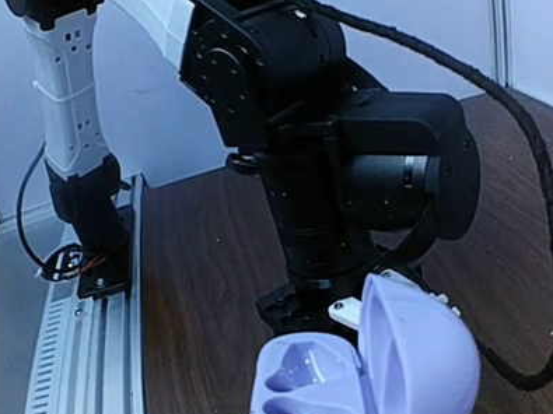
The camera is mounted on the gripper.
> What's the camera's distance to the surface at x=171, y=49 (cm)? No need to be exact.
~26 cm
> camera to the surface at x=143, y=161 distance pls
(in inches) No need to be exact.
~31 in
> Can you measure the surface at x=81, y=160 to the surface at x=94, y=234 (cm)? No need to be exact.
~11 cm
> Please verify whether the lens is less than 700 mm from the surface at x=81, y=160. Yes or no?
yes
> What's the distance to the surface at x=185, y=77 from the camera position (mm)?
~257 mm
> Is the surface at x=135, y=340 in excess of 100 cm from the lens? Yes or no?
no
